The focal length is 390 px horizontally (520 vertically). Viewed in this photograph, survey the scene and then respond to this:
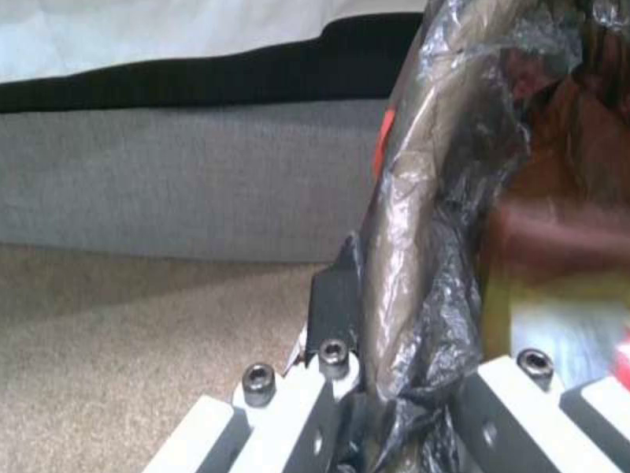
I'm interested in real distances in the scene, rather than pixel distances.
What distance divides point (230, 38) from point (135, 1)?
0.220 feet

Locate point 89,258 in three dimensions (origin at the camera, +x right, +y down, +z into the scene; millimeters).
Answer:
(-287, 21, 504)

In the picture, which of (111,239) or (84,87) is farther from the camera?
(111,239)

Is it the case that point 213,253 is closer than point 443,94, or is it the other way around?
point 443,94

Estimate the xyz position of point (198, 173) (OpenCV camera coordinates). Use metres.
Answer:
(-0.130, -0.053, 0.443)

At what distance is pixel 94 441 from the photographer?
1.313 ft

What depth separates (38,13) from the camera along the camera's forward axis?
263 mm

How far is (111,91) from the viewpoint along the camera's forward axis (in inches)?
14.40

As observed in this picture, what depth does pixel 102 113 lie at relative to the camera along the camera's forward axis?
0.388 m

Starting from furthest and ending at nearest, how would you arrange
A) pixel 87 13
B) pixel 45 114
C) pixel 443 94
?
1. pixel 45 114
2. pixel 87 13
3. pixel 443 94

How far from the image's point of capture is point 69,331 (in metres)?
0.454

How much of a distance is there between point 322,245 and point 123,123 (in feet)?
0.845

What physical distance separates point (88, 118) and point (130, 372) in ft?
0.685

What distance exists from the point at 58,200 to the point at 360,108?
35.3cm

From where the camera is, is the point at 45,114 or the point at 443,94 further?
the point at 45,114

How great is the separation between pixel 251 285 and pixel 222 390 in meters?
0.112

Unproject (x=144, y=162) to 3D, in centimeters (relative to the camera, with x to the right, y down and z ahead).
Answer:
(-18.4, -6.0, 42.8)

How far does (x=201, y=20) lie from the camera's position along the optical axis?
29.3 cm

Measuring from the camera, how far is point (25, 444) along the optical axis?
38.8 cm

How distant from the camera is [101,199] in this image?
45.7 cm

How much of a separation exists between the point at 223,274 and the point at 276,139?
6.71 inches

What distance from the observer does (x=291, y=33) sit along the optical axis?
320mm

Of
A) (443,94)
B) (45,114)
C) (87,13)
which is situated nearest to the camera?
(443,94)
